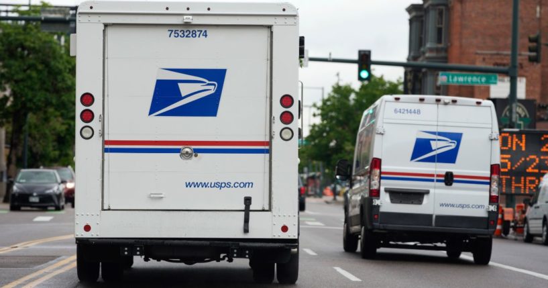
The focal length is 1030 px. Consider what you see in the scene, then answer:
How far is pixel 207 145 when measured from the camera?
1087 cm

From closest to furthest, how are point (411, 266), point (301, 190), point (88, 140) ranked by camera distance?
point (88, 140)
point (411, 266)
point (301, 190)

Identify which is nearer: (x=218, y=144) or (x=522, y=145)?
(x=218, y=144)

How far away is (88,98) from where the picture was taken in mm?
10758

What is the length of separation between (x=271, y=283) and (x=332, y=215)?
102 ft

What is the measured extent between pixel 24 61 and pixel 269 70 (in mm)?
41215

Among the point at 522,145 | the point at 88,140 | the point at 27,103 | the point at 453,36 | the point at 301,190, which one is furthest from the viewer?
the point at 453,36

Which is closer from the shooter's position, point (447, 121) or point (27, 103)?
point (447, 121)

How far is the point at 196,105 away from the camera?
428 inches

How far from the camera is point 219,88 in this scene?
1090 centimetres

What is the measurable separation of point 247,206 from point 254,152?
573 millimetres

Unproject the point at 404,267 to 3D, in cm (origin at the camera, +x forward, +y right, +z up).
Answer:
(1630, 205, -194)

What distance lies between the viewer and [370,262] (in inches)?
679

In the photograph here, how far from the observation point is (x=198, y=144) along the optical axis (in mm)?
10859

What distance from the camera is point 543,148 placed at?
90.4 ft

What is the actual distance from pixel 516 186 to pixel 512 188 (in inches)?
5.5

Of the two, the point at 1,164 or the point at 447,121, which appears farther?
the point at 1,164

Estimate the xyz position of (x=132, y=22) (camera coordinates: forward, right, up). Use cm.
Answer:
(1083, -148, 127)

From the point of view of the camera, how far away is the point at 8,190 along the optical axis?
51.8 m

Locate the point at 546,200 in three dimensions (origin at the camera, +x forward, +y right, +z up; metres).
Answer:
(26.47, 6.98, -1.44)

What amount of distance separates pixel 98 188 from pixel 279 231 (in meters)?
1.94

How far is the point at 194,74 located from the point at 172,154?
861mm

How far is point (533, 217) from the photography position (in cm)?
2777
